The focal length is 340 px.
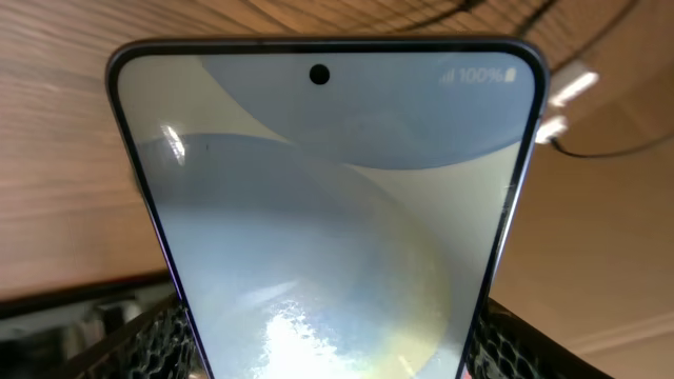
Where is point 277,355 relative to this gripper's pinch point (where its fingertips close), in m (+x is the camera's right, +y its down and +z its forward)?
(-0.016, 0.012, 0.000)

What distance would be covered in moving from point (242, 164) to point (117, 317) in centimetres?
45.7

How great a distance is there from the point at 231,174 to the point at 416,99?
3.8 centimetres

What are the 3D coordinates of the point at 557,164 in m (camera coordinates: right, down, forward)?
(0.522, -0.061, 0.807)

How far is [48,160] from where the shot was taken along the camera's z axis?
0.202 meters

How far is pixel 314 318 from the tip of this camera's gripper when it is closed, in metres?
0.010

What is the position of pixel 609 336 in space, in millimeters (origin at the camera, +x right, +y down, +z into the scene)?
(599, 322, 747)

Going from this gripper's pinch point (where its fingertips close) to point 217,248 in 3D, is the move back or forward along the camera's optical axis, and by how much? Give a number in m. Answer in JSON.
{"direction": "back", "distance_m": 0.019}

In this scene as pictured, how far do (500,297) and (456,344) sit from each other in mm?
931

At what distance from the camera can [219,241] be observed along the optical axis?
7.6cm

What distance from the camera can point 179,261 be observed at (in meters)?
0.079

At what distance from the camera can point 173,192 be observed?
7.0 centimetres

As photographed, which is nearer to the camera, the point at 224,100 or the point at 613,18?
the point at 224,100

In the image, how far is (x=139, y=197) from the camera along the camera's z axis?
0.275 m

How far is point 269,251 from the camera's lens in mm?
76

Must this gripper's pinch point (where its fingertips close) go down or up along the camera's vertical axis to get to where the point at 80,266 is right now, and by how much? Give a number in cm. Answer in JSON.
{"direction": "down", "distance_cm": 4.1}

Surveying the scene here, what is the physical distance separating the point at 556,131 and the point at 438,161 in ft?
1.634

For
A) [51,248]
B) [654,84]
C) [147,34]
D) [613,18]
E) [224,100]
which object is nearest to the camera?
[224,100]

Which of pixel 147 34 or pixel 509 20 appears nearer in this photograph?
pixel 147 34

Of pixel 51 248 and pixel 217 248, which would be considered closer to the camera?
pixel 217 248

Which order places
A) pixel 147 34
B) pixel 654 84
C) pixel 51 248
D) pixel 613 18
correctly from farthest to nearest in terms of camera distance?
pixel 654 84 > pixel 613 18 > pixel 51 248 > pixel 147 34

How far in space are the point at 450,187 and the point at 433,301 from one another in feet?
0.103

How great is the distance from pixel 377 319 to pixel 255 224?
0.039m

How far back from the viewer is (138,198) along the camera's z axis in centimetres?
27.6

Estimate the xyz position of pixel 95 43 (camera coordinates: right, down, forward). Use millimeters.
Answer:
(-111, -67, 155)

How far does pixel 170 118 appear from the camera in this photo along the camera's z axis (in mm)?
63

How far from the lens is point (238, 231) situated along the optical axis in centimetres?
7.4
